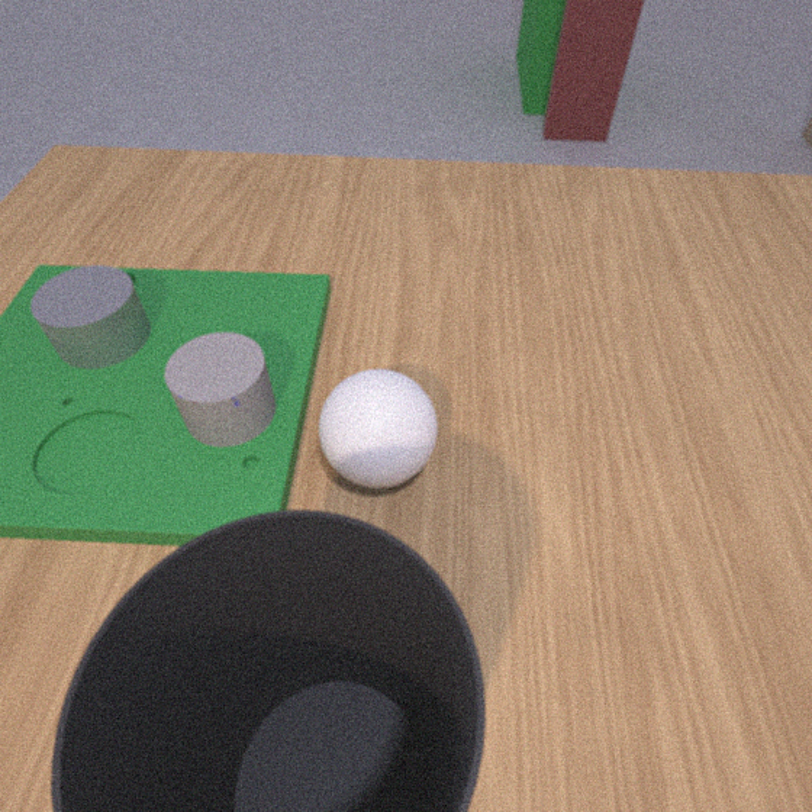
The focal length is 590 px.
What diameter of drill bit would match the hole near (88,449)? 0.052 m.
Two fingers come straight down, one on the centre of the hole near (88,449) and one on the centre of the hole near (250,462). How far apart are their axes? 0.083 m.
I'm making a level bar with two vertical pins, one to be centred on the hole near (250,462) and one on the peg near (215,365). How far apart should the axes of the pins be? 0.036 m.
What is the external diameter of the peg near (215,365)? 0.047 m.
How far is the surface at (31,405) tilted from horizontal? 0 degrees.
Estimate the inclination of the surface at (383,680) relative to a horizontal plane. 84 degrees.
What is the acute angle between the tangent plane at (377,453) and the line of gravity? 29 degrees.
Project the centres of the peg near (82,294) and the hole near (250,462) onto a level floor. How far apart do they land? 0.134 m.
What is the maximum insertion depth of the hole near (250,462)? 0.004 m.
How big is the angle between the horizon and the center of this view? 50 degrees.
